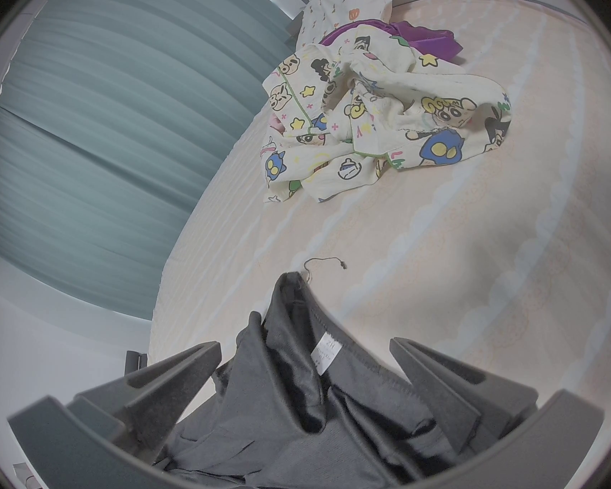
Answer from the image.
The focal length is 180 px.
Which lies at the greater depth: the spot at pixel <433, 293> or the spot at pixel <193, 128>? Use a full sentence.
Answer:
Of the spot at pixel <433, 293> and the spot at pixel <193, 128>, the one with the larger depth is the spot at pixel <193, 128>.
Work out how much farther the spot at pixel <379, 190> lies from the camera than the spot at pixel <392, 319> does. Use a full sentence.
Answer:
The offset in depth of the spot at pixel <379, 190> relative to the spot at pixel <392, 319> is 5.0 cm.
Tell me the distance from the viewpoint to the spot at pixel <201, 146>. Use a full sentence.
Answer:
The camera is separated from the spot at pixel <201, 146> by 113.5 cm.
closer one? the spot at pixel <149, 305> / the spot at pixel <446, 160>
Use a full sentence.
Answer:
Of the spot at pixel <149, 305> and the spot at pixel <446, 160>, the one in front from the camera's view is the spot at pixel <446, 160>.
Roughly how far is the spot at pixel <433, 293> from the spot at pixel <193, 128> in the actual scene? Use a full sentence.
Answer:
The estimated distance from the spot at pixel <193, 128> to the spot at pixel <433, 293> is 151.7 cm.
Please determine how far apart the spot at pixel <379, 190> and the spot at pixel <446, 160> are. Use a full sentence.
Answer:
The spot at pixel <446, 160> lies at a distance from the spot at pixel <379, 190> of about 6.6 cm.
